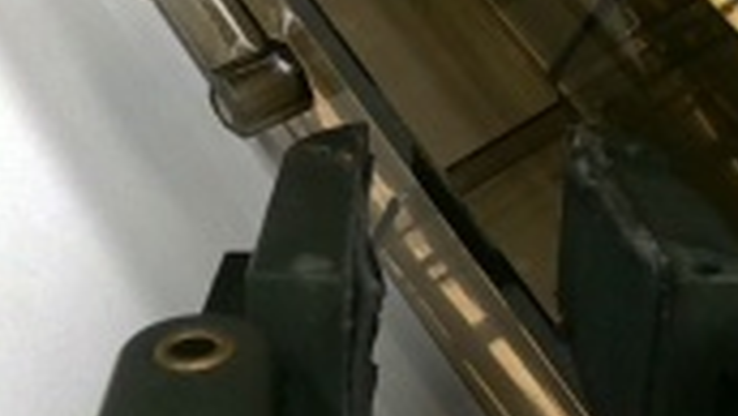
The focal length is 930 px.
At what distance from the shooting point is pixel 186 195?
134 millimetres

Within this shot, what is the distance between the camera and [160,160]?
0.136 m

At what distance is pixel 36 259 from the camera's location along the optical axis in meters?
0.127

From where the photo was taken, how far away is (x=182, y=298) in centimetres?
12.8

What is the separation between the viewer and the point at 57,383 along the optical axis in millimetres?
121

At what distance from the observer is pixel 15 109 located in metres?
0.135

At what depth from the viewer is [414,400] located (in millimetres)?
114

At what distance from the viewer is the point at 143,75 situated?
0.463 feet

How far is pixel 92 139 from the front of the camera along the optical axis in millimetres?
135
